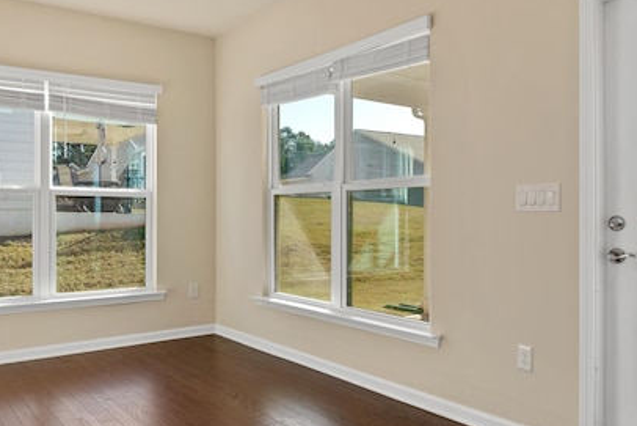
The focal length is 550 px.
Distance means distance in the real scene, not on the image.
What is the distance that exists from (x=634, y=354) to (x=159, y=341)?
359 centimetres

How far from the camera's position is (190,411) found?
301cm

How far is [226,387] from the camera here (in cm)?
342

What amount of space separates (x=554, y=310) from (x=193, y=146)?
3.41 metres

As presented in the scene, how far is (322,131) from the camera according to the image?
3.95 meters

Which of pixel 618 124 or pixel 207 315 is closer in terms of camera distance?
pixel 618 124

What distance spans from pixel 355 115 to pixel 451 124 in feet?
2.90

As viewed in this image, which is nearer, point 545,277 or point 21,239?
point 545,277

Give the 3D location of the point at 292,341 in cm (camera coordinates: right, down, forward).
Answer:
(-19, 95, 407)

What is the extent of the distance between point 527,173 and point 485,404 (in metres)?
1.15

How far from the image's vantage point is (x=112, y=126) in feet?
14.9

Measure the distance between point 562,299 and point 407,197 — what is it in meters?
1.14

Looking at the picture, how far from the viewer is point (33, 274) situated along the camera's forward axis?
4.16 metres

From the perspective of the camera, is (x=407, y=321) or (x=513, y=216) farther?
(x=407, y=321)

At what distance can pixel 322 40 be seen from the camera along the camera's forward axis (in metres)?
3.79

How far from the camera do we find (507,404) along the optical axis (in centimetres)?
264

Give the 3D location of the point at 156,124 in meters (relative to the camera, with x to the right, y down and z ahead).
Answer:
(-1.38, -0.74, 4.68)

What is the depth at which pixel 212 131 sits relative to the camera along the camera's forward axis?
5009mm

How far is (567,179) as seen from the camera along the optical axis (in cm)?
242

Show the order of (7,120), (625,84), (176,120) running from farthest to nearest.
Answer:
1. (176,120)
2. (7,120)
3. (625,84)

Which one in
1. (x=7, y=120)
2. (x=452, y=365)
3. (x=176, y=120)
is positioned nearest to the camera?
(x=452, y=365)

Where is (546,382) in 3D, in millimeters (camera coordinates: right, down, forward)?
(1026, 763, 2482)

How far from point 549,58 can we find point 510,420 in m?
1.68
